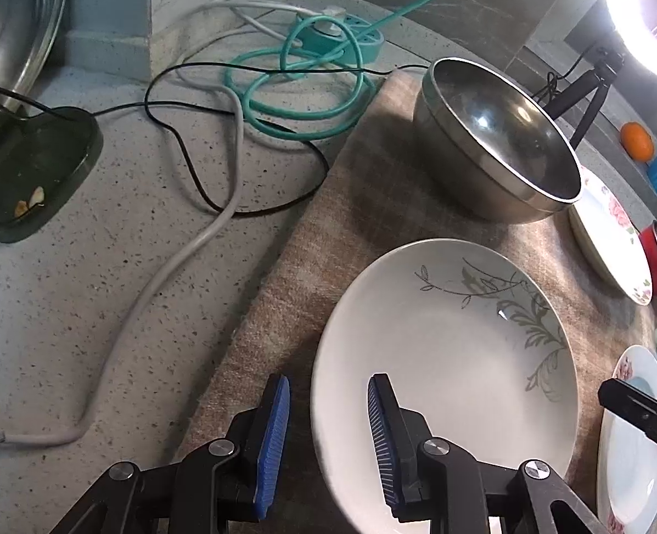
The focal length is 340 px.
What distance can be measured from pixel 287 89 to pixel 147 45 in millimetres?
147

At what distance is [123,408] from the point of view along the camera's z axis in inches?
5.94

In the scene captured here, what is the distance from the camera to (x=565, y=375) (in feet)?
0.578

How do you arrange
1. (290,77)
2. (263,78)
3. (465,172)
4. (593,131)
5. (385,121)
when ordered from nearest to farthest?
(465,172), (385,121), (263,78), (290,77), (593,131)

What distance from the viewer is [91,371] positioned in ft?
0.505

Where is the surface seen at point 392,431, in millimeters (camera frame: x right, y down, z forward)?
(17, 44, 83)

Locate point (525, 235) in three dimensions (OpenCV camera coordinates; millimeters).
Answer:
(166, -30, 251)

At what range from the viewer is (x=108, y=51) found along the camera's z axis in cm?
23.6

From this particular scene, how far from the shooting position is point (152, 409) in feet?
0.511

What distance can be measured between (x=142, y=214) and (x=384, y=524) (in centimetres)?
23.3

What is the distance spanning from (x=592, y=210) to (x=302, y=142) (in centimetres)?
34.0

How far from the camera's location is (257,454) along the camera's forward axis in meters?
0.073

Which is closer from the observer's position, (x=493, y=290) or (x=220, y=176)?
(x=493, y=290)

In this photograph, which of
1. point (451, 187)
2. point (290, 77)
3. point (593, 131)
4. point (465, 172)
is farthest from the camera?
point (593, 131)

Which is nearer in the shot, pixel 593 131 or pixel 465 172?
pixel 465 172

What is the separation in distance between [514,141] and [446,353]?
192 mm

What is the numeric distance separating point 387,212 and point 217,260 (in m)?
0.113

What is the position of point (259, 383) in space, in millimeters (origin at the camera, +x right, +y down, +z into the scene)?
(-33, 55, 152)

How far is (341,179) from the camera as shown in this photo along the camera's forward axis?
0.211 m

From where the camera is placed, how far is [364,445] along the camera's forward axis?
0.140 m

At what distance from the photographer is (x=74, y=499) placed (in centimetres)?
11.5

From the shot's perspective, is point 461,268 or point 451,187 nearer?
point 461,268

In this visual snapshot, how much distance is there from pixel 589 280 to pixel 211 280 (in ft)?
1.087
